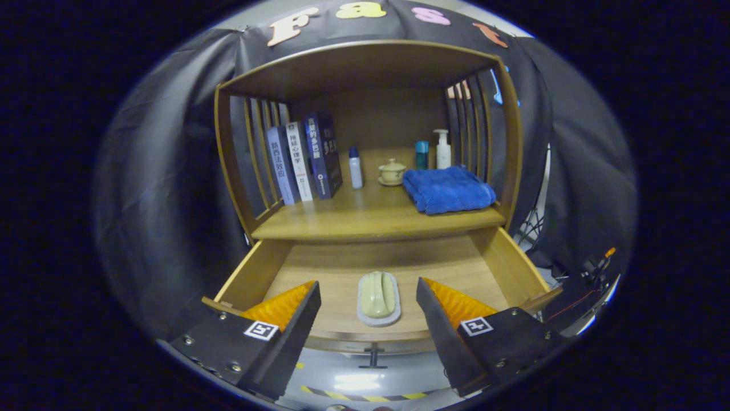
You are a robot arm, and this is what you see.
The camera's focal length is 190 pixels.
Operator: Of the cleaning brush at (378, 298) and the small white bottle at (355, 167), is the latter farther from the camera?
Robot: Yes
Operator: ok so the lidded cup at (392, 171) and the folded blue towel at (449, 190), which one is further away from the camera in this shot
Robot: The lidded cup
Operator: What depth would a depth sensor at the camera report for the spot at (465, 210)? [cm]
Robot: 35.3 centimetres
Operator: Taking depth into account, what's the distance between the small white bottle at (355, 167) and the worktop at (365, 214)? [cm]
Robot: 20.1 centimetres
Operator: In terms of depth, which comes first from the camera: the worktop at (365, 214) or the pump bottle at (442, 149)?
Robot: The worktop
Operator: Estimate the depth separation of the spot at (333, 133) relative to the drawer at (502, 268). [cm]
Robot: 25.8 centimetres
